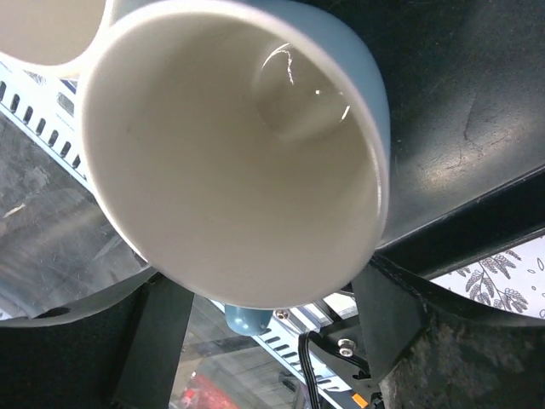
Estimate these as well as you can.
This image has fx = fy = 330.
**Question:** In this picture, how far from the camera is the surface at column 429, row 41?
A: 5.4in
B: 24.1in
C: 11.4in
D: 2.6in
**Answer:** A

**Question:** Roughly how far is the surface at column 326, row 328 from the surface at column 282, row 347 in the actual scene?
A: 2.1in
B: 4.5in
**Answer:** A

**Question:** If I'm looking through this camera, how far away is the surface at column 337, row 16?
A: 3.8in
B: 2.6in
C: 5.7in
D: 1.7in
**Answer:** C

